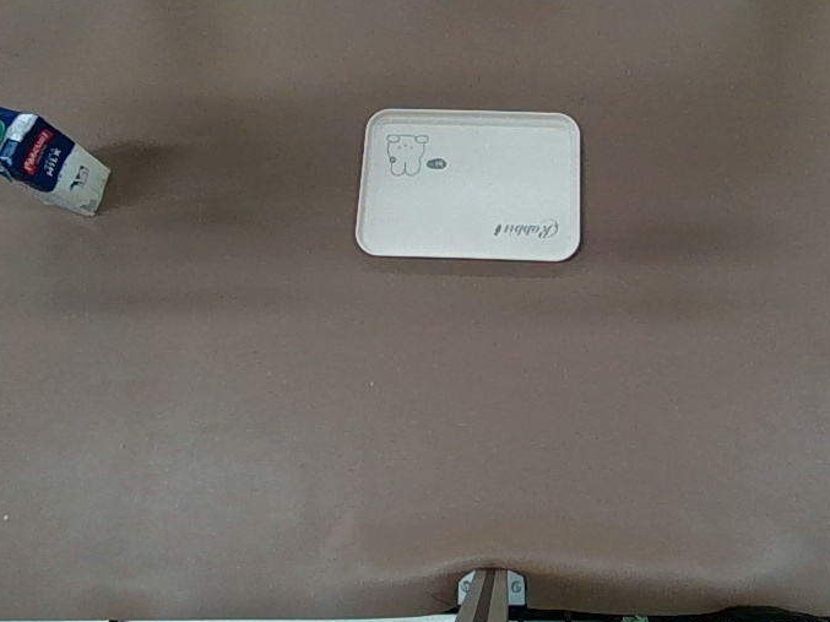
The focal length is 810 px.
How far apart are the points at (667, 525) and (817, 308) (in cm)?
34.3
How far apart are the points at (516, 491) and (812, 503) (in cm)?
35.8
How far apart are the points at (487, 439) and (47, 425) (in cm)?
56.4
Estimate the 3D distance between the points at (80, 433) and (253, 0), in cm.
66.4
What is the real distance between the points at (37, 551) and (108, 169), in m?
0.50
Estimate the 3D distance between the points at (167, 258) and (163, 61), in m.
0.31
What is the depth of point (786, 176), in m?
1.13
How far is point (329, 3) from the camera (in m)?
1.24
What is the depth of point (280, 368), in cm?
105.3
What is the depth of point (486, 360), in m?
1.05
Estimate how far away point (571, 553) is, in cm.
95.3
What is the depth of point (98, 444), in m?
1.02
